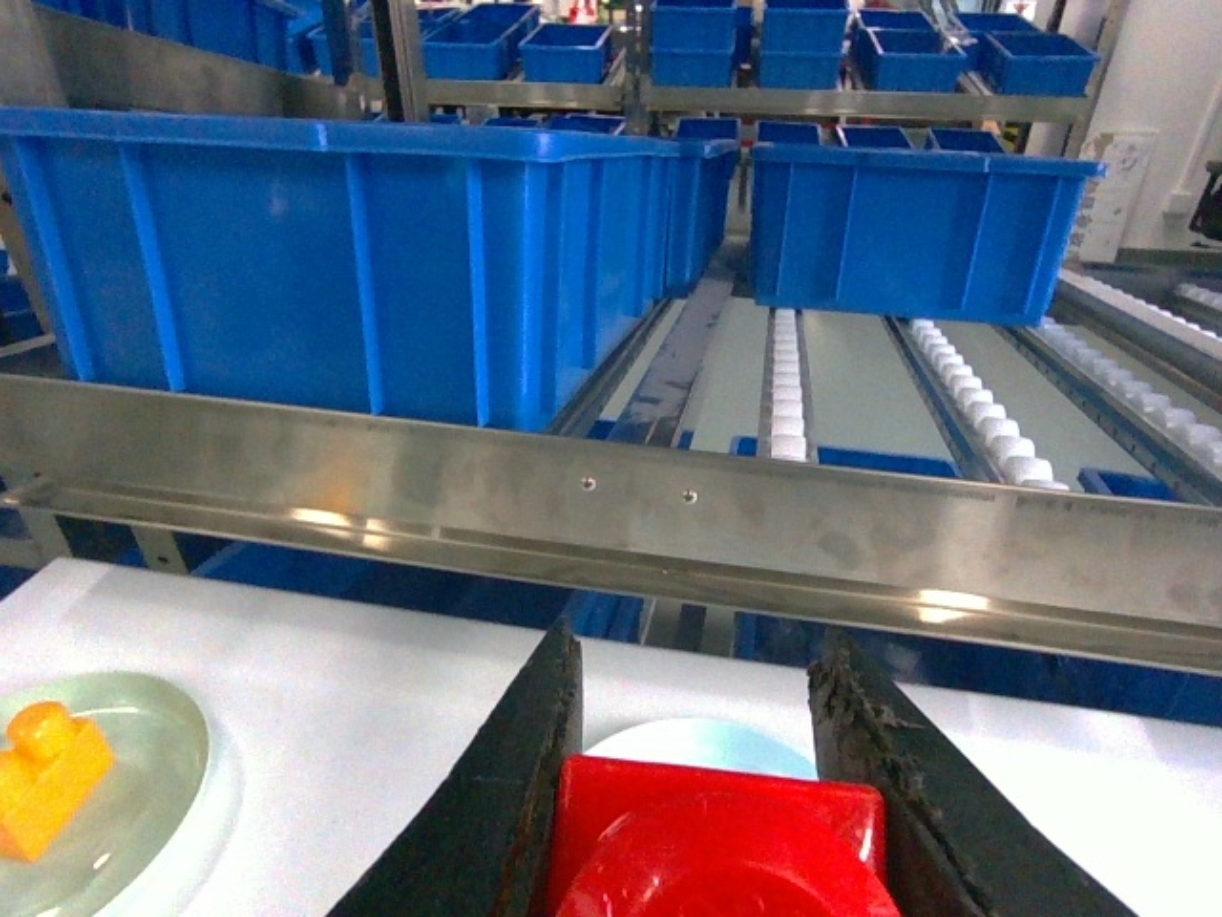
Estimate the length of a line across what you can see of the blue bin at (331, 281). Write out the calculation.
Real size: about 15.7 cm
Edge pixels: (325, 405), (339, 123)
Size in pixels = sqrt((339 - 325)^2 + (405 - 123)^2) = 282 px
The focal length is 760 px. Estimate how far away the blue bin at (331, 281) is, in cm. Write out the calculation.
Depth = focal length * real size / size in pixels = 760 * 15.7 / 282 = 42.3 cm
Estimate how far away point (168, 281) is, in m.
0.44
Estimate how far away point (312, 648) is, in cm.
52.4
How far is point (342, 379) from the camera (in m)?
0.44
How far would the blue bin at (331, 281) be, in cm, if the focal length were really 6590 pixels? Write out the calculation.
Depth = focal length * real size / size in pixels = 6590 * 15.7 / 282 = 366.9 cm
